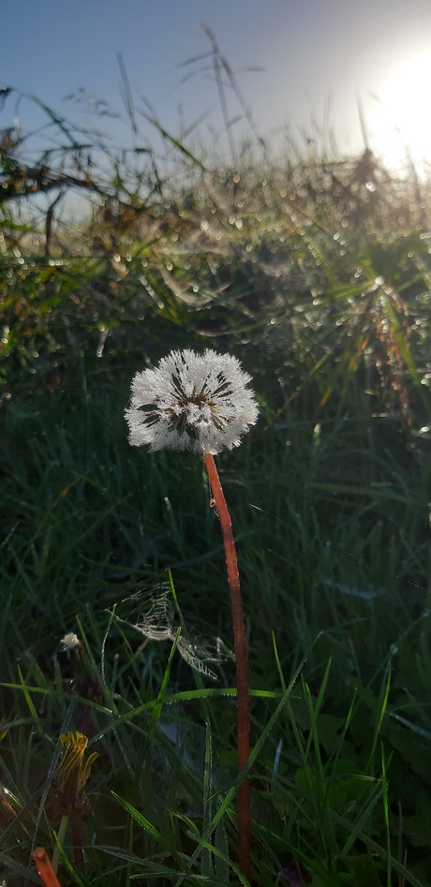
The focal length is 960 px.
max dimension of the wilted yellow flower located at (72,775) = 0.03 m.
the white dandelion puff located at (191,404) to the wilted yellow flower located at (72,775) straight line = 0.13 m.
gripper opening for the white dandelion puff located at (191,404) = 0.04 m.
